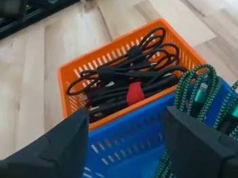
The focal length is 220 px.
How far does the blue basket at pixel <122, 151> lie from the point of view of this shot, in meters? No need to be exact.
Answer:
0.23 meters.
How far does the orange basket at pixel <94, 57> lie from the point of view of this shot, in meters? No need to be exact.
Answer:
0.29 meters.
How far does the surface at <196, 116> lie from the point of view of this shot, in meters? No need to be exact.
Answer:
0.19 meters.
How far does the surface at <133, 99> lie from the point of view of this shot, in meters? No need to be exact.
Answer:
0.23 meters.
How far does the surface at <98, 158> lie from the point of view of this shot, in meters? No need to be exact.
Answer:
0.22 meters.
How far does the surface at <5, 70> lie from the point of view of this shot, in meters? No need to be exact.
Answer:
0.44 meters.
